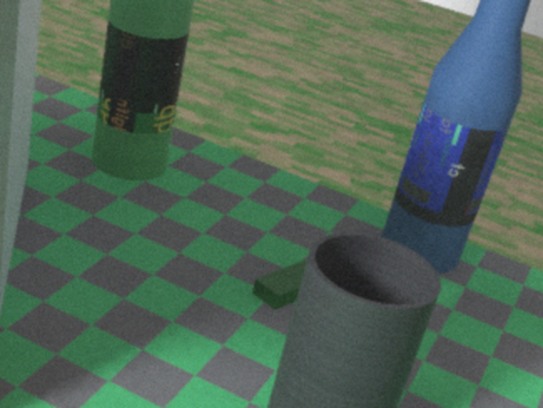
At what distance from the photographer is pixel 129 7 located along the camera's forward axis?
0.65 metres

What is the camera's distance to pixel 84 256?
1.989ft

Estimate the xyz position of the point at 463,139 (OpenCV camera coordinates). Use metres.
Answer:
(0.127, -0.043, 0.631)

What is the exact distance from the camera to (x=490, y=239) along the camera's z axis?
2700 millimetres

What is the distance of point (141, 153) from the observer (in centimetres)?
70.0

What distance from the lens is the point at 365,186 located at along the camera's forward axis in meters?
2.84

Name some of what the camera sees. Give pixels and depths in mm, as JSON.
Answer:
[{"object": "bottle", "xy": [147, 32], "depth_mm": 654}, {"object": "mug", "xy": [351, 346], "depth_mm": 451}]

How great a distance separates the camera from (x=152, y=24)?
65.1 centimetres

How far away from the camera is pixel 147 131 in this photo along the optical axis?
2.273 feet

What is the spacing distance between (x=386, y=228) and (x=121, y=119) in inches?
8.37

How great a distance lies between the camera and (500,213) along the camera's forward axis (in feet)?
9.40

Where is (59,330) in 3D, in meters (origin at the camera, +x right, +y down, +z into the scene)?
(-0.124, 0.074, 0.534)
